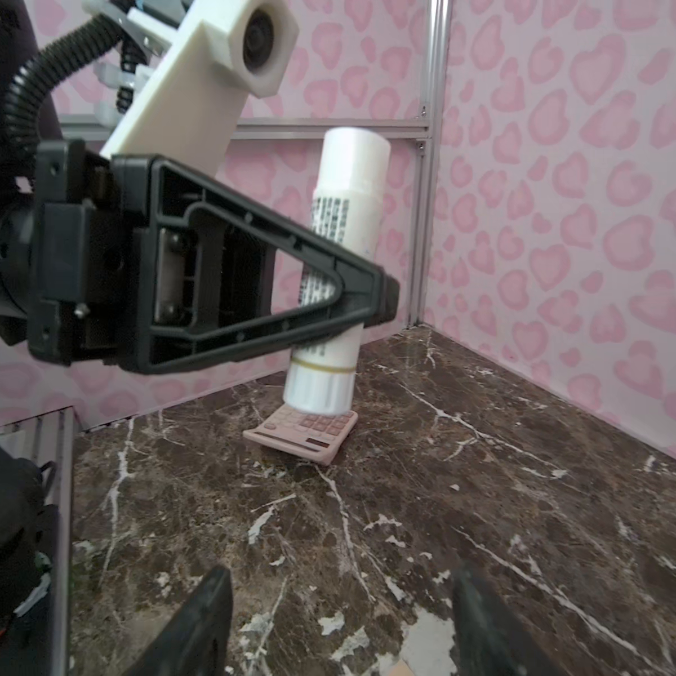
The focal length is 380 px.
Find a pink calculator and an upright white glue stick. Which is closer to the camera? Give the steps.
Pink calculator: pixel (305, 432), depth ≈ 52.8 cm
Upright white glue stick: pixel (348, 193), depth ≈ 12.4 cm
Compare the depths: 12.4 < 52.8
Closer to the camera: upright white glue stick
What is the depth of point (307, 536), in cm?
41.9
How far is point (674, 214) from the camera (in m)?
0.494
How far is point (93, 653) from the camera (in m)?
0.326
